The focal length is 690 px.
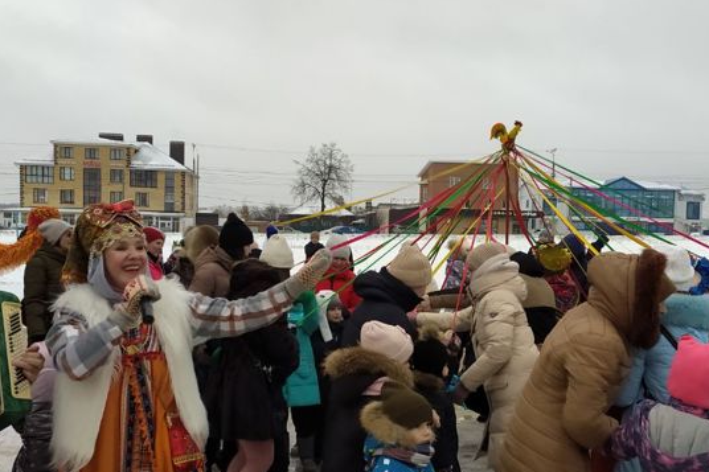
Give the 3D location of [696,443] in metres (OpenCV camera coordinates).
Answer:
(1.29, 0.78, 2.53)

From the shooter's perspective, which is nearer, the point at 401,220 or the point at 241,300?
the point at 241,300

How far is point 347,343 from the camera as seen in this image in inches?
150

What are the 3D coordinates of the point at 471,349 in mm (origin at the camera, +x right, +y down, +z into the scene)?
(995, 962, 5800)

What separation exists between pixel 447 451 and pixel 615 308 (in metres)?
1.04

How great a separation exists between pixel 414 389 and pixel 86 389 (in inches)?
55.3

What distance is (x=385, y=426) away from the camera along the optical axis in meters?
2.56

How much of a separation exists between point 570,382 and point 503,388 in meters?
1.20

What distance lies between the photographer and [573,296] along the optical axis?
19.7 ft

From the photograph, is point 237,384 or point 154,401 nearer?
point 154,401

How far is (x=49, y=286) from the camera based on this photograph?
5160 millimetres

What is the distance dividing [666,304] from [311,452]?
10.5 feet

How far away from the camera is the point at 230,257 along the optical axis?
15.0 feet

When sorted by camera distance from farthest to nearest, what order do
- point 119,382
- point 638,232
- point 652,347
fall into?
point 638,232 → point 652,347 → point 119,382

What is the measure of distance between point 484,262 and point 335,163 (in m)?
53.0

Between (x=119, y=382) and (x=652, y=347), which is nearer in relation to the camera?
(x=119, y=382)

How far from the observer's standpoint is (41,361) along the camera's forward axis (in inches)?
101

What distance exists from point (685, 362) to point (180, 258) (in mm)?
4685

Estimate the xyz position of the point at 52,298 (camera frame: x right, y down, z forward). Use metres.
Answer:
(-2.17, 0.45, 5.15)

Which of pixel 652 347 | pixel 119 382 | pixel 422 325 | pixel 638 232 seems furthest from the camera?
pixel 638 232

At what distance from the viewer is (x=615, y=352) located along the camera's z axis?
2.77 meters

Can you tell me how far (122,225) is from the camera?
2549mm

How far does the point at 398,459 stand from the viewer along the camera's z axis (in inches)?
102
